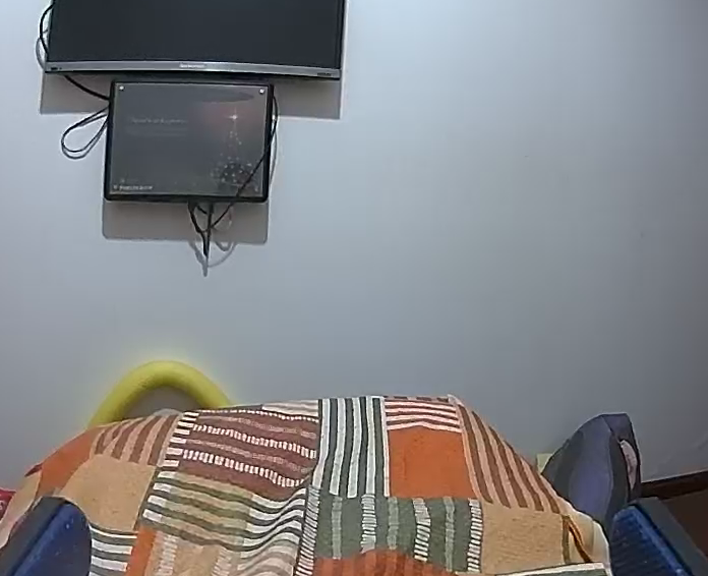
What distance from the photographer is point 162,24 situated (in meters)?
1.341

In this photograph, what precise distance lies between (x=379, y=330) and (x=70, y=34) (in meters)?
1.084

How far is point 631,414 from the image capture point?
6.163 ft

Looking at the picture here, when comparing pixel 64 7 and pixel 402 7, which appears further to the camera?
pixel 402 7

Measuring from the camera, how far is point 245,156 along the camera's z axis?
142.5 cm

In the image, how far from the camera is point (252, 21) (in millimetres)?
1392

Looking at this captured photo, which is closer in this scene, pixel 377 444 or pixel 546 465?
pixel 377 444

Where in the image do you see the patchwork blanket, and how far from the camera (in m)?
(379, 543), 0.637 m

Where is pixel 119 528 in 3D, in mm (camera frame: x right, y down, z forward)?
(-252, 255, 602)

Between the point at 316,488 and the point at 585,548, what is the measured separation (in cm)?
36.1

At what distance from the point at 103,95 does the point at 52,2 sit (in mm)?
276

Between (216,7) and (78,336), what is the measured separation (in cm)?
86.9

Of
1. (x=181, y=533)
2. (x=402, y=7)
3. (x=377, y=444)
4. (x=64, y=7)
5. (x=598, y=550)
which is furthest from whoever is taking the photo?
(x=402, y=7)

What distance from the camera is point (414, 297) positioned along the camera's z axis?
1644 mm

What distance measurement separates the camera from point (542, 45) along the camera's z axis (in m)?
1.638

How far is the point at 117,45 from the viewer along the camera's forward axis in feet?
4.337

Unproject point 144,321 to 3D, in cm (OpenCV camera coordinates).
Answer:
(-51.7, 7.8, 148.9)

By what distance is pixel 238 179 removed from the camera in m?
1.430
